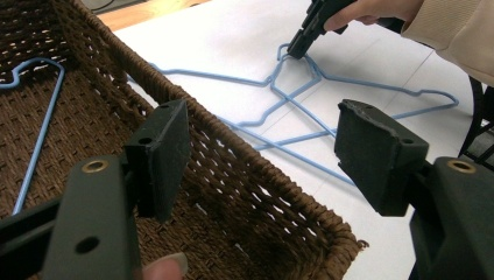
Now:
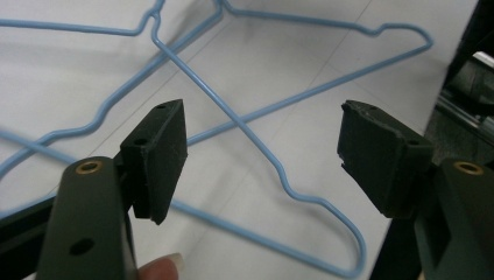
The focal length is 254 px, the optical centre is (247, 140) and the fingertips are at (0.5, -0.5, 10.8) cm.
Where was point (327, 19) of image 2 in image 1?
[384, 84]
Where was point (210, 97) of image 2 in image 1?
[315, 118]
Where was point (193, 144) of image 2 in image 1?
[306, 139]
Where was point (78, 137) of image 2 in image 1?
[254, 126]
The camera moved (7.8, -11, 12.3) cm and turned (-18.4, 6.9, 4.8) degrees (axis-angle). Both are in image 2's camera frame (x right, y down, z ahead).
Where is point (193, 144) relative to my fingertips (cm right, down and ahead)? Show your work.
Match in image 1: (306, 139)
Lens distortion: small
Corrected for the turn = (306, 139) rotated by (18.4, -6.9, -4.8) degrees = (273, 51)
Shift in y = 51 - 144 = -93 px
Pixels from centre = 51 - 140 = -89 px
Depth = (focal length × move down - pixels from centre × move ahead) / shift = (254 × (-11) - (-89) × 12.3) / (-93) = (-2794 - (-1094.7)) / (-93) = -1699.3 / (-93) = 18.3 cm
Right of the camera = (x - centre x) × depth / focal length = (193 - 247) × 18.3 / 254 = -3.9 cm
Down from the camera = (y - centre y) × depth / focal length = (144 - 140) × 18.3 / 254 = 0.3 cm
Offset = (right, down, depth) - fingertips = (-3.9, 0.3, 18.3) - (0.5, -0.5, 10.8) = (-4.4, 0.8, 7.5) cm
Is that point where the fingertips would close? no
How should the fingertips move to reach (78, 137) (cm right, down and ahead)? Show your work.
Match in image 1: (254, 126)
Lens distortion: small
Corrected for the turn = (254, 126) rotated by (18.4, -6.9, -4.8) degrees = (218, 40)
Shift in x = 218 - 78 = 140 px
Pixels from centre = 218 - 247 = -29 px
Depth = (focal length × move right - pixels from centre × move ahead) / shift = (254 × 7.8 - (-29) × 12.3) / 140 = (1981.2 - (-356.7)) / 140 = 2337.9 / 140 = 16.7 cm
Right of the camera = (x - centre x) × depth / focal length = (78 - 247) × 16.7 / 254 = -11.1 cm
Down from the camera = (y - centre y) × depth / focal length = (137 - 140) × 16.7 / 254 = -0.2 cm
Offset = (right, down, depth) - fingertips = (-11.1, -0.2, 16.7) - (0.5, -0.5, 10.8) = (-11.6, 0.3, 5.9) cm
Is that point where the fingertips would close? no
